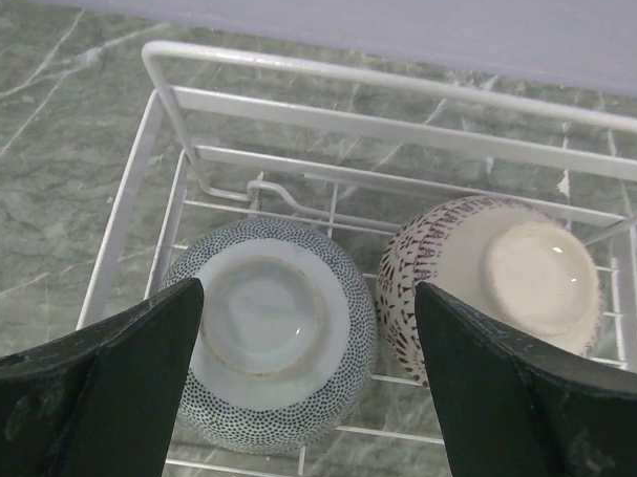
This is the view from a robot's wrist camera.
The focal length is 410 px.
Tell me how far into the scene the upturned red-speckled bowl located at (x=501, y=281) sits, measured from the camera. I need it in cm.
16.9 centimetres.
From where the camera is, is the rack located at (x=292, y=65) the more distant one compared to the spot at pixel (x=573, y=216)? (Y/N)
N.
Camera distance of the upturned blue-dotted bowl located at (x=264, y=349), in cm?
15.5 centimetres.
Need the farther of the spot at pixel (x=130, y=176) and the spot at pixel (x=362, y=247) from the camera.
The spot at pixel (x=362, y=247).
